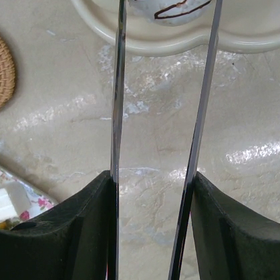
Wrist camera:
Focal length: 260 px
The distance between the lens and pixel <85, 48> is 10 inches.
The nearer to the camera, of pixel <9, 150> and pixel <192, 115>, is pixel <192, 115>.
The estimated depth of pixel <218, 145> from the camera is 10 inches.
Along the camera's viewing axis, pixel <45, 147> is 11 inches out.
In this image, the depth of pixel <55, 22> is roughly 10 inches.
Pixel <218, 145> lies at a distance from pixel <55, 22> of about 8 inches.
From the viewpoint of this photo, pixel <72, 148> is 11 inches away.
